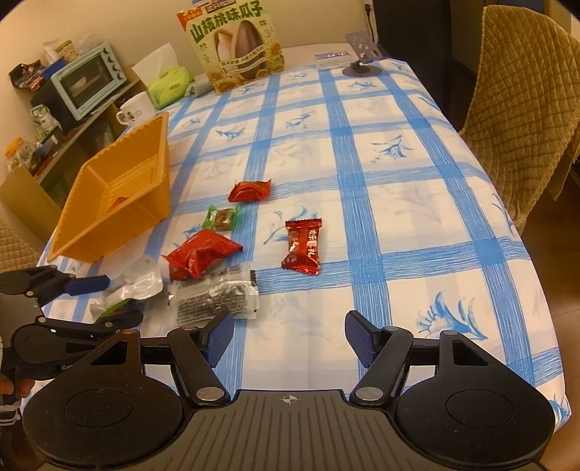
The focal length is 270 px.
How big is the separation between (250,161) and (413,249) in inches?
9.44

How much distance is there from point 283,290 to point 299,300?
0.058ft

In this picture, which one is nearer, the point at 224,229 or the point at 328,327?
the point at 328,327

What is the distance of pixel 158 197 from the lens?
0.959 feet

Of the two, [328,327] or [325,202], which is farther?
[325,202]

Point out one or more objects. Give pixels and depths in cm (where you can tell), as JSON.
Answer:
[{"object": "tissue pack", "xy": [170, 85], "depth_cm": 61.7}, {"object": "green-wrapped candy", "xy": [221, 218], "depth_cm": 28.0}, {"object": "padded chair", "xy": [526, 109]}, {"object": "large sunflower-seed bag", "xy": [239, 47], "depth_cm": 48.6}, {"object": "silver packet", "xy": [139, 281], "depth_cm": 24.6}, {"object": "phone stand", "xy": [363, 54], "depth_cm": 42.3}]

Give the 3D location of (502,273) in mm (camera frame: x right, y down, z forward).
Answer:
(186, 20, 182)

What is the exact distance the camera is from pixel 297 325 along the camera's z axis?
20.8 centimetres

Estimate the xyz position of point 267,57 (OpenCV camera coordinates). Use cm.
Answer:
(-5.2, -46.2, 52.9)

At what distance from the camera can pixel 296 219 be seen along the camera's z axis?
0.886ft

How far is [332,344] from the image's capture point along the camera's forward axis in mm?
193

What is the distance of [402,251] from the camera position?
0.727 feet

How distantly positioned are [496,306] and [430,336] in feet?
0.215

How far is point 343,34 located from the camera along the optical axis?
0.928 metres

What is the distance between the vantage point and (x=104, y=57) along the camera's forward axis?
890mm

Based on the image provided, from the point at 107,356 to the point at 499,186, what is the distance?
905 mm

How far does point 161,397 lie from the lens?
5.1 centimetres

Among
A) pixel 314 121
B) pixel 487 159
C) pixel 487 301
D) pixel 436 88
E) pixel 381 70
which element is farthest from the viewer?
pixel 436 88
